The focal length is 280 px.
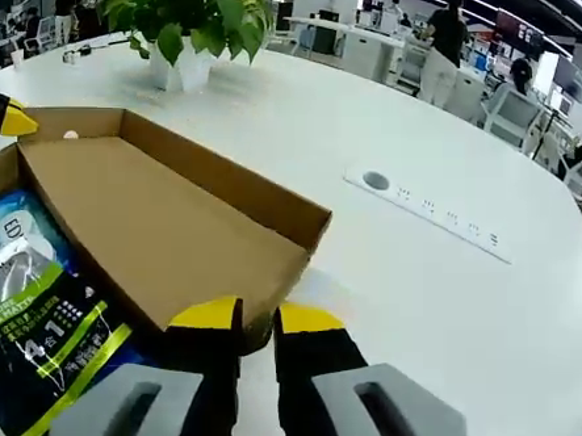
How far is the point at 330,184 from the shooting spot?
36.2cm

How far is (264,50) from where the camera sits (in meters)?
0.90

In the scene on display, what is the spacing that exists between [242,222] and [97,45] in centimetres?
131.2

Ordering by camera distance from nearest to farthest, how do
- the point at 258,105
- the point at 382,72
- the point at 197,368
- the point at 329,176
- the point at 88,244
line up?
the point at 197,368 → the point at 88,244 → the point at 329,176 → the point at 258,105 → the point at 382,72

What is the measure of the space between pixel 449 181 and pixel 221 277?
42.3 cm

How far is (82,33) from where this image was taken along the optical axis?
1.65 m

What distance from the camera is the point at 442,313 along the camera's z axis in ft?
0.80

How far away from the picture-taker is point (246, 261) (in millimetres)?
195

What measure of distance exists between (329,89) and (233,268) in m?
0.61

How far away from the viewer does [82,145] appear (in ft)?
0.80

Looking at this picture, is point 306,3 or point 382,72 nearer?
point 382,72

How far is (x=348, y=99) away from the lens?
62.2 cm

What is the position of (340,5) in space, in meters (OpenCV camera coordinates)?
(1.080, -3.871, 4.006)

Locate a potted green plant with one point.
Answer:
(191, 20)

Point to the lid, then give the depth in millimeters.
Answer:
(150,217), 196 millimeters

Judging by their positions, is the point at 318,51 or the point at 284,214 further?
the point at 318,51

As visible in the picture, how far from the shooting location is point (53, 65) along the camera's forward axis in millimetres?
641

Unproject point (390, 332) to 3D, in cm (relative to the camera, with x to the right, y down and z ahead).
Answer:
(9.1, 10.5, 22.3)

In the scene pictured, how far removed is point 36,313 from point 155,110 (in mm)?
425

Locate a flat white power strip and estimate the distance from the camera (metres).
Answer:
(426,204), 0.367 metres
